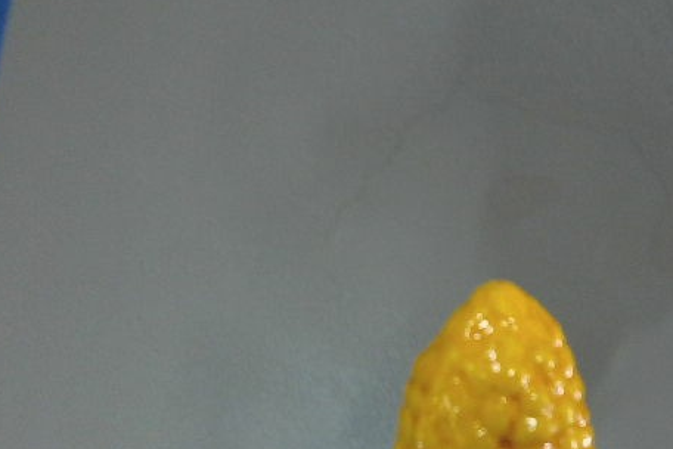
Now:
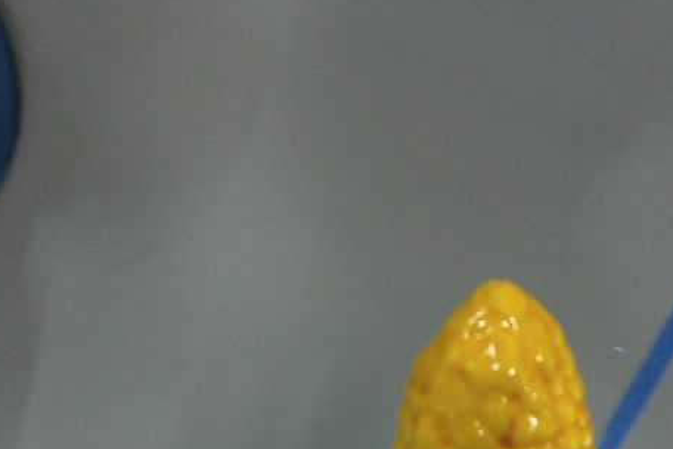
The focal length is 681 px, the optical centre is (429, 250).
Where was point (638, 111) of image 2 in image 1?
out of view
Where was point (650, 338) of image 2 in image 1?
out of view
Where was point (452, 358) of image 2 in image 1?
moved
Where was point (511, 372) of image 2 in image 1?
moved
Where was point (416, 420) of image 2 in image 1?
moved
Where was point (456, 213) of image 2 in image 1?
out of view
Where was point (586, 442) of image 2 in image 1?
moved
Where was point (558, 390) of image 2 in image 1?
moved
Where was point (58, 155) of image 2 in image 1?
out of view
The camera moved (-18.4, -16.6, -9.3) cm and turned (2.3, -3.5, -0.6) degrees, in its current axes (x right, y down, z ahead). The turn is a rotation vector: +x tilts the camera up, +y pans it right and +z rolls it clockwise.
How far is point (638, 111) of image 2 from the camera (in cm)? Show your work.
Same point in image 1: out of view, so can't triangulate
Estimated depth ~ 26.9 cm
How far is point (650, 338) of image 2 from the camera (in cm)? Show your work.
Same point in image 1: out of view, so can't triangulate
Estimated depth ~ 29.2 cm
